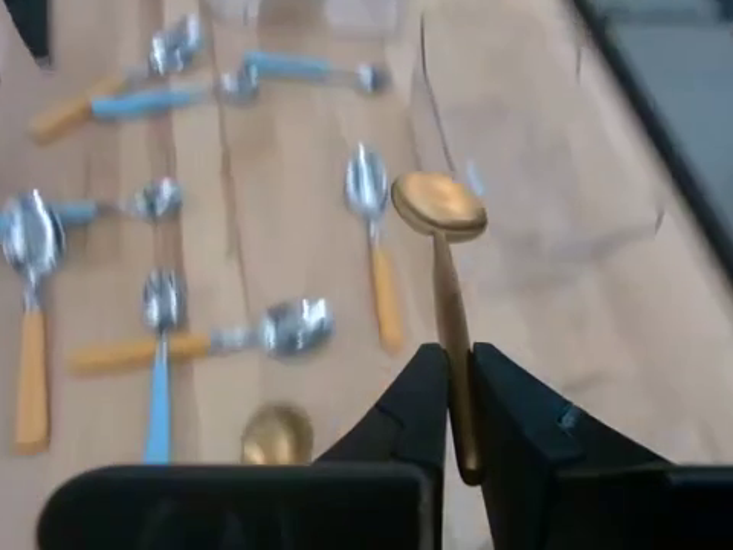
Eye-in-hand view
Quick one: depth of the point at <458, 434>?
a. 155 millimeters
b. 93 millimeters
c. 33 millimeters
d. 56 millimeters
b
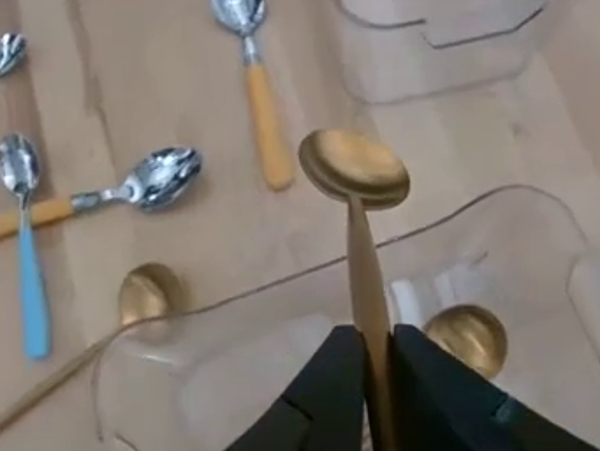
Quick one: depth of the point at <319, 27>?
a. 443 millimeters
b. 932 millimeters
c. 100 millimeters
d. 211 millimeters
a
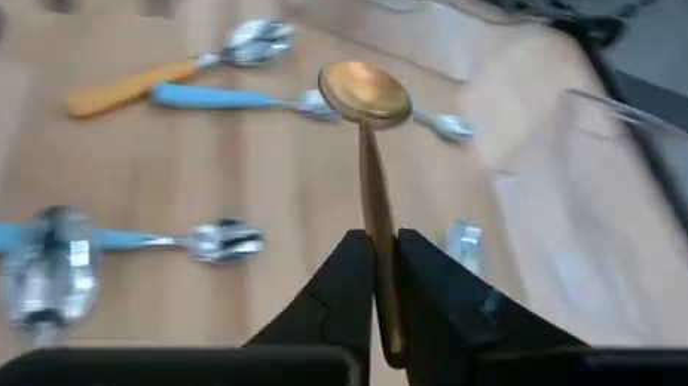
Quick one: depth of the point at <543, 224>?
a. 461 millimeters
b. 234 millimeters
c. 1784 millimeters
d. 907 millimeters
a
